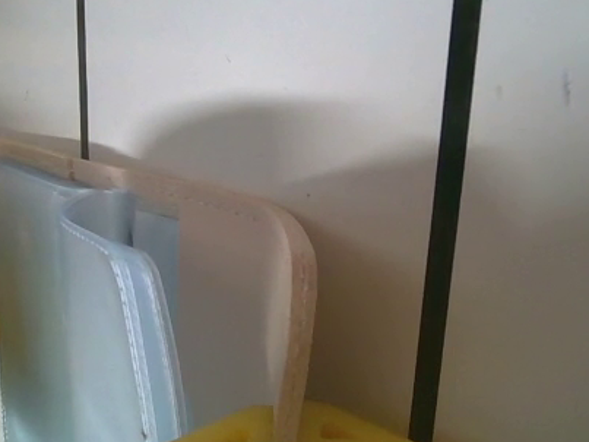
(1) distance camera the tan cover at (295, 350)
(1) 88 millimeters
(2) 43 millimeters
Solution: (1) 88 millimeters
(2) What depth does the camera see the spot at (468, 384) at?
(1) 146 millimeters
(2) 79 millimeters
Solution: (2) 79 millimeters
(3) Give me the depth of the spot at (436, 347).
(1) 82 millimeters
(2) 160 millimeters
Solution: (1) 82 millimeters
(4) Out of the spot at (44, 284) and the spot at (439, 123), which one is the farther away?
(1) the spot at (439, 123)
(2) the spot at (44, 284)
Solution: (2) the spot at (44, 284)
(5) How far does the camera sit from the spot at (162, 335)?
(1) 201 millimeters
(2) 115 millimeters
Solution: (2) 115 millimeters
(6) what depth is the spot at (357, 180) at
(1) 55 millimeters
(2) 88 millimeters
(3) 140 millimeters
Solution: (2) 88 millimeters
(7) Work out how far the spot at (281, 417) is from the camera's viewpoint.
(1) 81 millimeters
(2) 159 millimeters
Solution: (1) 81 millimeters
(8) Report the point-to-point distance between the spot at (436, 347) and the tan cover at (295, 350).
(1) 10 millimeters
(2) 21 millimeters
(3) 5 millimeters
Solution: (2) 21 millimeters
